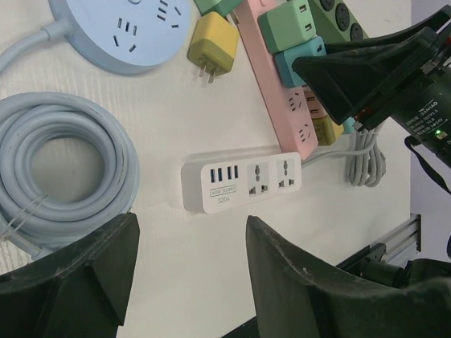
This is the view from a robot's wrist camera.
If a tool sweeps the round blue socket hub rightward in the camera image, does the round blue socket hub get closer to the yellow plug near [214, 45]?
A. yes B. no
A

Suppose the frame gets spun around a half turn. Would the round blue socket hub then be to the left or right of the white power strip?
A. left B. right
B

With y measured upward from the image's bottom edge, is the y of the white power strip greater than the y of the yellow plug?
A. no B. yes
A

